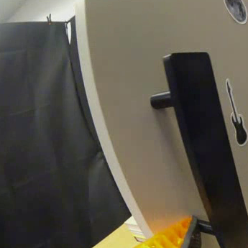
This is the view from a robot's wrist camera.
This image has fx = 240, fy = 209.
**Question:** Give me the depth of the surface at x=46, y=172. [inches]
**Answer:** 49.2 inches.

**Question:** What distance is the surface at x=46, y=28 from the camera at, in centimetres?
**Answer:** 136.5 centimetres.

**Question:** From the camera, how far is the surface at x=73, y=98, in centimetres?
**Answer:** 140.8 centimetres.

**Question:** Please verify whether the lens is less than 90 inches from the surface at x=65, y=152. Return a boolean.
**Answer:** True

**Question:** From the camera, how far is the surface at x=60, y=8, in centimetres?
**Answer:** 173.5 centimetres.

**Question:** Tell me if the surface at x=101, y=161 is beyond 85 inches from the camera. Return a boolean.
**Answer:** False

